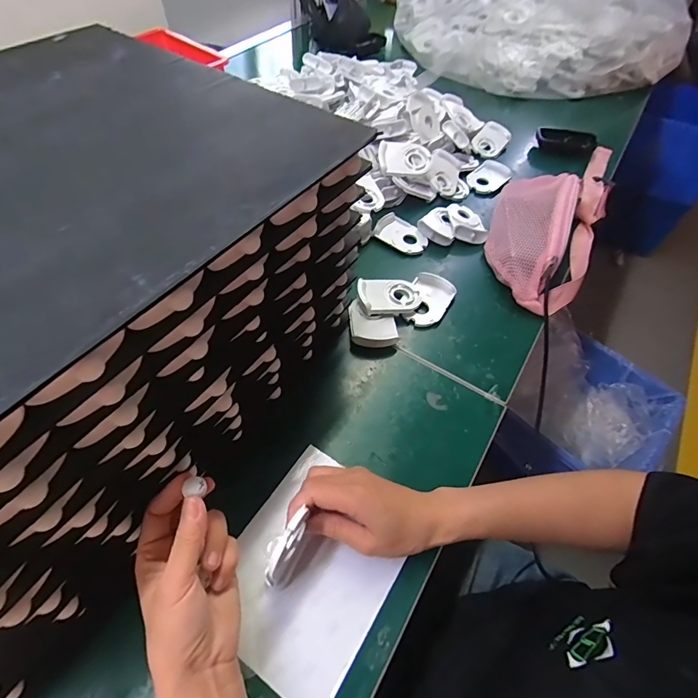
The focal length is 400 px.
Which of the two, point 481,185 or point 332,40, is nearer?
point 481,185

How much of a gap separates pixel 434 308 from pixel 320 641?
38.4 cm

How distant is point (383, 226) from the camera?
611 millimetres

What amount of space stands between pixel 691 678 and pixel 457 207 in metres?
0.60

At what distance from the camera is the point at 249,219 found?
0.824ft

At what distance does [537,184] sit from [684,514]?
1.690 ft

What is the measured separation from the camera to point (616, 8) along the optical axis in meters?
0.85

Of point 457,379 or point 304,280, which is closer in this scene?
point 304,280

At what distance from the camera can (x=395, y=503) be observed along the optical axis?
33.5cm

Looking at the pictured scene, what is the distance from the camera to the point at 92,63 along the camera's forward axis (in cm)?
36.7

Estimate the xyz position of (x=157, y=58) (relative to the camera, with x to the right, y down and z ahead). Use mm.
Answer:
(-182, -275, 379)

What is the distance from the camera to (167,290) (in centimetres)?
21.8

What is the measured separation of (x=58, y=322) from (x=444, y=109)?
30.23 inches

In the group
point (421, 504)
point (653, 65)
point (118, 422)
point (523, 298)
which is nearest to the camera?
point (118, 422)

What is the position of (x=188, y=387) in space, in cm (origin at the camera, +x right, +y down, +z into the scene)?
(-12.1, 2.9, 30.0)

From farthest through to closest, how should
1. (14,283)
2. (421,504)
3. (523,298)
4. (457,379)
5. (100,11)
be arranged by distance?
(100,11), (523,298), (457,379), (421,504), (14,283)

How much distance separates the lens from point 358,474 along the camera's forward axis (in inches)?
13.72

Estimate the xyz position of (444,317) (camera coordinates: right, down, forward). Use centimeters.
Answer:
(12.7, -4.1, 52.8)

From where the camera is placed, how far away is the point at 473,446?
43.0 cm

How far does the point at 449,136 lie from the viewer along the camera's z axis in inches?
28.06

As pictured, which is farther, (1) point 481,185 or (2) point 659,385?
(2) point 659,385

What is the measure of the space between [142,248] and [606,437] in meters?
1.15

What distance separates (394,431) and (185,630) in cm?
25.5
